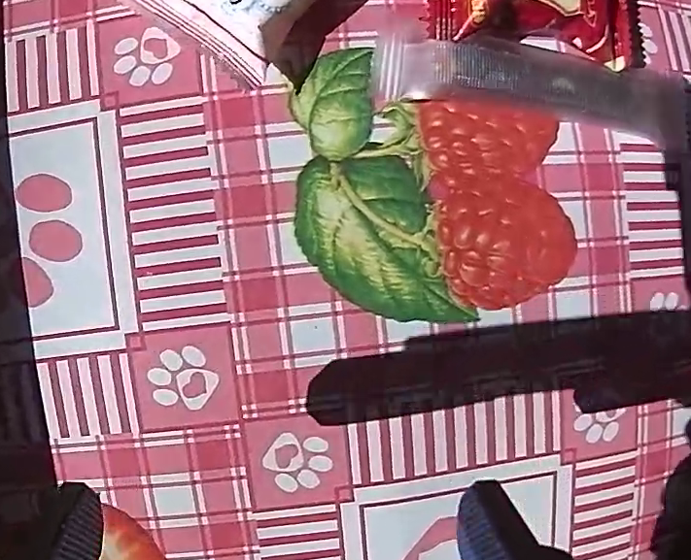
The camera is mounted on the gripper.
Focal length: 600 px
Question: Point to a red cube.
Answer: not in this picture

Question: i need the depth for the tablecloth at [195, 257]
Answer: about 17.9 cm

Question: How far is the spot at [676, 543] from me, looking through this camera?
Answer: about 20.3 cm

